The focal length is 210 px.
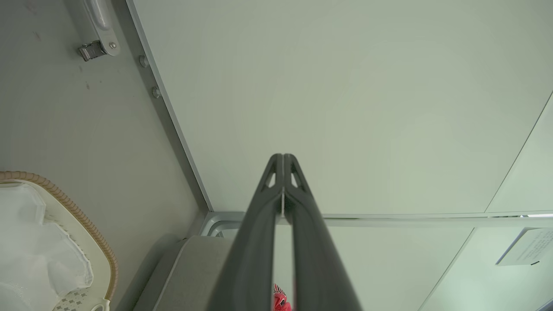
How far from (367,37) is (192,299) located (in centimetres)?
81.6

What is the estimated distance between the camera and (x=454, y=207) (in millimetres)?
766

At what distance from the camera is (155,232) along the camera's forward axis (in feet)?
2.238

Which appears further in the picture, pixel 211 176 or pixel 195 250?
pixel 211 176

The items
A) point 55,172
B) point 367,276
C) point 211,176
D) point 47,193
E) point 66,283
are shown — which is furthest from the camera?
point 367,276

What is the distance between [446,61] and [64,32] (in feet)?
2.912

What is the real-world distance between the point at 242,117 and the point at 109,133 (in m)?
0.360

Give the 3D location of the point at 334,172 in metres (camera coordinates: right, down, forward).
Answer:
(0.206, 0.085, 0.755)

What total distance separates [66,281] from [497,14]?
1.045m

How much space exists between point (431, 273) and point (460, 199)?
1.593 feet

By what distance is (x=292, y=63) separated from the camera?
57.0 centimetres

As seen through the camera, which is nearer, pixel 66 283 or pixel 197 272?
pixel 66 283

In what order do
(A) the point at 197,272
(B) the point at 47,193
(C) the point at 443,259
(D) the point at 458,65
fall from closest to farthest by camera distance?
(B) the point at 47,193, (D) the point at 458,65, (A) the point at 197,272, (C) the point at 443,259

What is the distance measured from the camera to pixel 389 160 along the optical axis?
69.1 cm

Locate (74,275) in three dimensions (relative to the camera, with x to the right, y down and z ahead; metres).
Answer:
(-0.377, 0.237, 0.363)

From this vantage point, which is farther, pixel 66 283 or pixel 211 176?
pixel 211 176

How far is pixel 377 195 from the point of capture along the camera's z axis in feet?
2.579

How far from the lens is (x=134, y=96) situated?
2.037ft

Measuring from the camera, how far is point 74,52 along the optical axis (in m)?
0.446

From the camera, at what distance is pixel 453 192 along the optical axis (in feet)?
2.380

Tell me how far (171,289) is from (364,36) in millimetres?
847

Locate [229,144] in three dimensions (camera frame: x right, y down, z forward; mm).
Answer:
(-167, -13, 732)

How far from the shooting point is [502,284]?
959 millimetres
